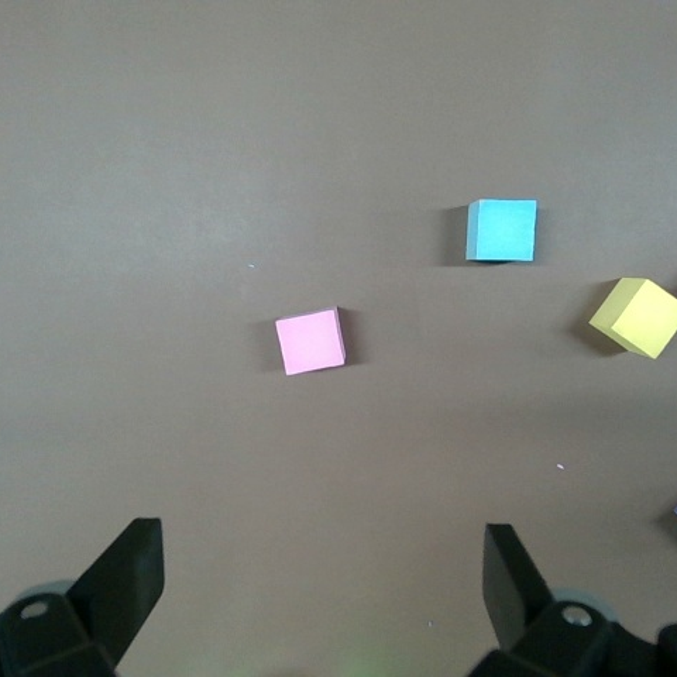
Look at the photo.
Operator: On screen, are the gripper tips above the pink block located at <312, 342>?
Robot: No.
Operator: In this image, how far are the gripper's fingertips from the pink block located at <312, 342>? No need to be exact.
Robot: About 424 millimetres.
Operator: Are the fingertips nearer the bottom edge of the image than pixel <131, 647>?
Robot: No.
